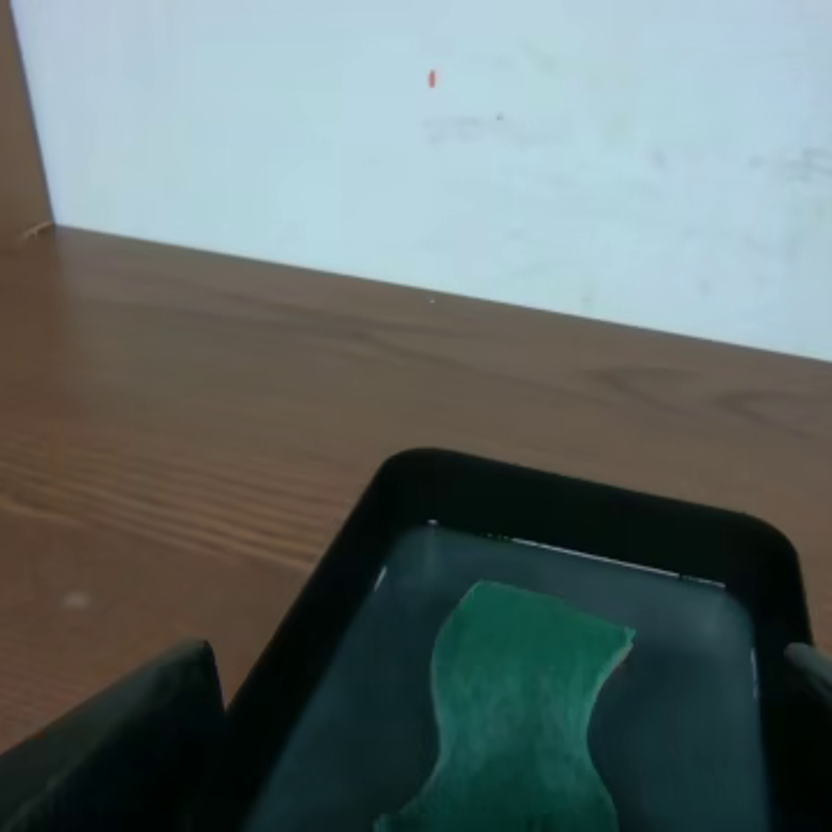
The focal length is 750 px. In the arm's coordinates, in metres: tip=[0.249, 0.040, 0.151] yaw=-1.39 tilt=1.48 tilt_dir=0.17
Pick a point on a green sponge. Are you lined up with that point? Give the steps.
Green sponge: at (528, 655)
Going straight down, the gripper lands: below the picture
Offset right in the picture ≈ 0.027 m
Offset up in the picture ≈ 0.125 m
Picture right, in the arm's axes = (cos(yaw), sin(yaw)) = (cos(-1.39), sin(-1.39)) = (0.180, -0.984)
Picture up, in the arm's axes = (-sin(yaw), cos(yaw)) = (0.984, 0.180)
Move = offset right × picture right + offset up × picture up = 0.027 × (0.180, -0.984) + 0.125 × (0.984, 0.180) = (0.128, -0.004) m
Goal = tip + move = (0.249, 0.040) + (0.128, -0.004) = (0.377, 0.036) m
Length of the move = √(0.128² + (-0.004)²) = 0.128 m
Lined up (within 0.02 m)? 0.128 ≥ 0.02, so no
